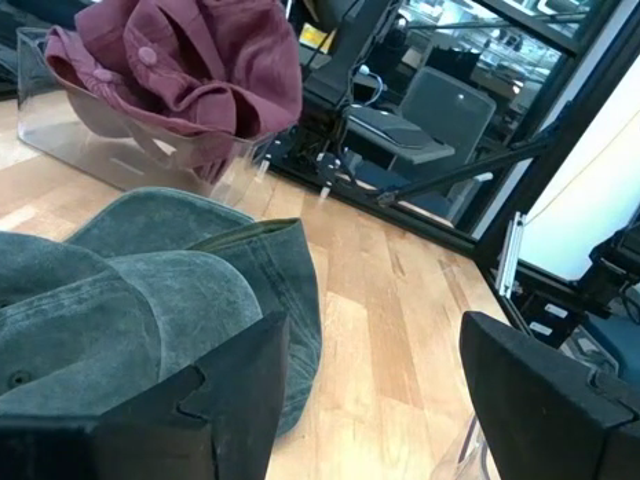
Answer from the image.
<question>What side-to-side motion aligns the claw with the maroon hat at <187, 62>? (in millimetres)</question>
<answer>153 mm left.</answer>
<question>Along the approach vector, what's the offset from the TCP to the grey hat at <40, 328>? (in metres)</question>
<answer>0.110 m.</answer>
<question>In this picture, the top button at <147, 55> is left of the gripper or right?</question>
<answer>Left.</answer>
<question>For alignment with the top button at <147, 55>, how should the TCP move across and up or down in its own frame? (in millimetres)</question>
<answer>186 mm left and 89 mm up.</answer>
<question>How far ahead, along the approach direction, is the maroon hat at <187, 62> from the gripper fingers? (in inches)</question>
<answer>15.7 in.</answer>
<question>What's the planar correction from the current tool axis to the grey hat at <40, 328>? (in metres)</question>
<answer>0.162 m left and 0.063 m down.</answer>
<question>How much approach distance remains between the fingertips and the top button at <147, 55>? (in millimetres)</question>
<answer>379 mm.</answer>
